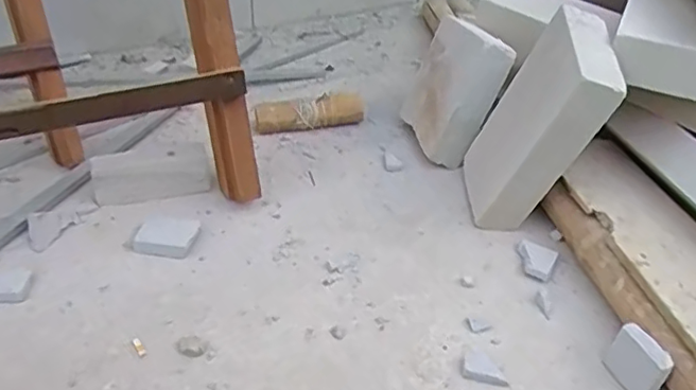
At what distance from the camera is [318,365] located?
86.7cm

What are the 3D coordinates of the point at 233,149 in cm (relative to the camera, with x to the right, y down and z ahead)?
(-20.7, -8.2, 114.6)

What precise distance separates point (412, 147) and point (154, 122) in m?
0.55

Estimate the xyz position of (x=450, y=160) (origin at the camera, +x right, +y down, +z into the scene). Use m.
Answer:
(0.208, -0.070, 1.286)

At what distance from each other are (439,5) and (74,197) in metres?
1.32

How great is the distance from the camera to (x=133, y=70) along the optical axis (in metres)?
1.80

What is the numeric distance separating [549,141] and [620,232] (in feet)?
0.59

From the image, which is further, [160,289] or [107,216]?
[107,216]

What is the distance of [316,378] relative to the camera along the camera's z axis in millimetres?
845

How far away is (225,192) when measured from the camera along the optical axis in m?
1.19

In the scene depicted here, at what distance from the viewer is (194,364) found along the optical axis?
0.86 metres

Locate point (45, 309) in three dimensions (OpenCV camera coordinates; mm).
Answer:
(-441, 168, 921)

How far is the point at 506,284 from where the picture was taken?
101.1 centimetres

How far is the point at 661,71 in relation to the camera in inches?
37.86

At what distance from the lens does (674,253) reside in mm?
942

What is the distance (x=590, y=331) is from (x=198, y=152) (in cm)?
72.7

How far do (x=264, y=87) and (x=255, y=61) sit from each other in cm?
8.2

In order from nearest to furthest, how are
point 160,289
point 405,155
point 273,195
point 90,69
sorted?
point 160,289
point 273,195
point 405,155
point 90,69

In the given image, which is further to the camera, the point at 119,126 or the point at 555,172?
the point at 119,126

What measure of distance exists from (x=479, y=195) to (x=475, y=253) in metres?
0.15

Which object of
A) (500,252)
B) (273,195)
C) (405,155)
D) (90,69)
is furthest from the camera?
(90,69)

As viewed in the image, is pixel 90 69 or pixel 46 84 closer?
pixel 46 84

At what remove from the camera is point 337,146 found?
1355mm
